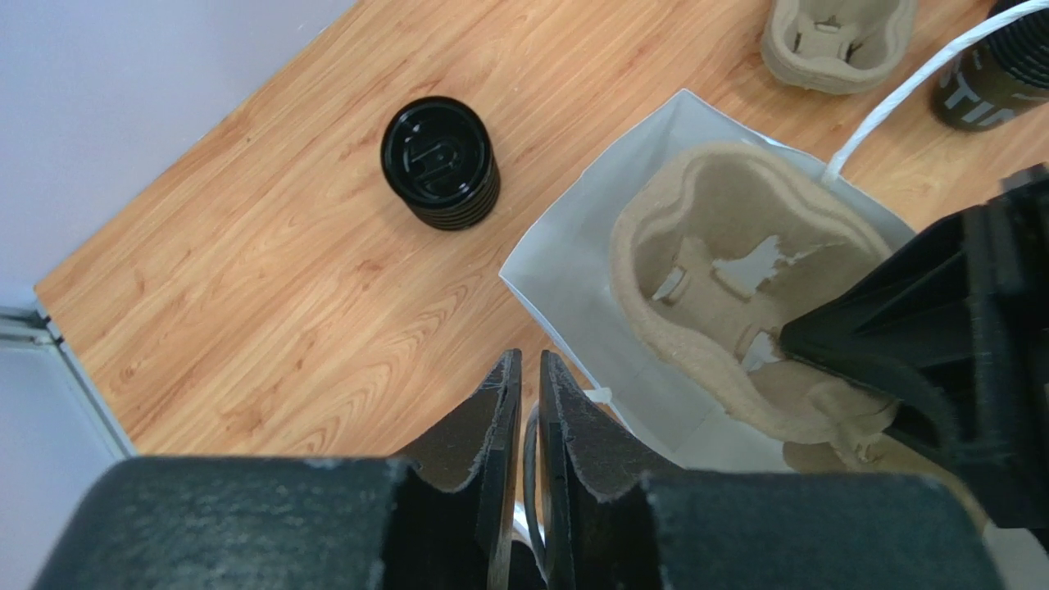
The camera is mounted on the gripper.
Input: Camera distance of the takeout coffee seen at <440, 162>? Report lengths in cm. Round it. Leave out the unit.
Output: 44
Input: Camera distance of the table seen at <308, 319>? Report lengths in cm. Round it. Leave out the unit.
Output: 51
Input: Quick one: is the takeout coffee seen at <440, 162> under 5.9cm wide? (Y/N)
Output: N
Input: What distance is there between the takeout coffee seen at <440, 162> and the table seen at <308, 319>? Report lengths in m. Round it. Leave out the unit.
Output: 0.21
